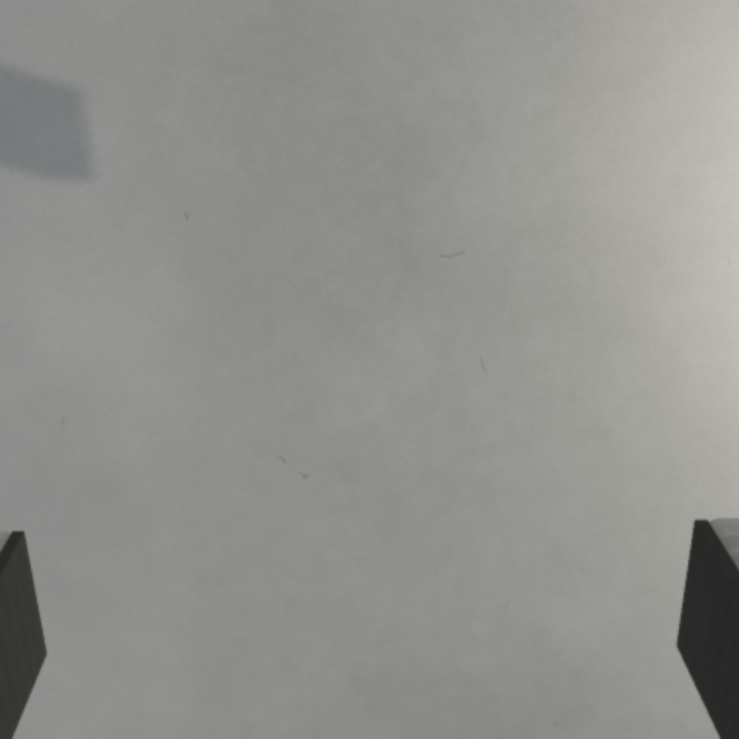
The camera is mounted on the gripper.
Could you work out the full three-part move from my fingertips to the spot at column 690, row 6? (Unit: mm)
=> 58 mm right, 51 mm up and 96 mm forward
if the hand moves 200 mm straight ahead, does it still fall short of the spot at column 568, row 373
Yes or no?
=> No
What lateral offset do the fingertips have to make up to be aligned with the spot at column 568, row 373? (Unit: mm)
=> 44 mm right
